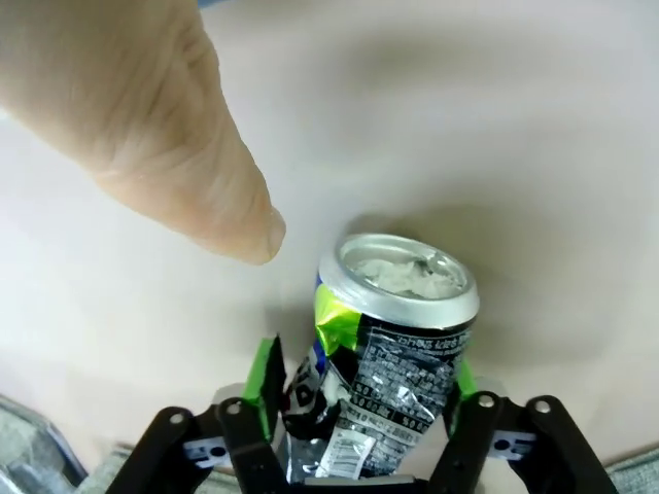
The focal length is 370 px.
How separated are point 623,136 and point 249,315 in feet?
0.556

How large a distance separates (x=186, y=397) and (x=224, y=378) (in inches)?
1.40

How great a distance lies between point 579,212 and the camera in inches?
4.59

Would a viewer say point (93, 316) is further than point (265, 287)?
Yes

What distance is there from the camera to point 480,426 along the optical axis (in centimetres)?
8.6

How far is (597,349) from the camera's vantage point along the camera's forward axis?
0.130 m

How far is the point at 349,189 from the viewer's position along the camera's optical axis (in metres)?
0.135

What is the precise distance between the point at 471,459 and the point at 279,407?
65 mm

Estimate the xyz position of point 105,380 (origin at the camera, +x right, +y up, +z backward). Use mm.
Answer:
(-146, -83, -211)

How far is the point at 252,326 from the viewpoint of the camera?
165 mm

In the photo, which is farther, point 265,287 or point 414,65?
point 265,287

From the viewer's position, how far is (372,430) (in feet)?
0.349

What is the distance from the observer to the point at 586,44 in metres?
0.096

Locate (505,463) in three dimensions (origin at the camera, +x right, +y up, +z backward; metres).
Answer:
(0.093, -0.108, -0.161)

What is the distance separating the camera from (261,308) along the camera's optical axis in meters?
0.161

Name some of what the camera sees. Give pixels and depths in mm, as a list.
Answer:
- crushed black can (386, 351): 104 mm

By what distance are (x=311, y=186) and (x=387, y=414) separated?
8.3 cm
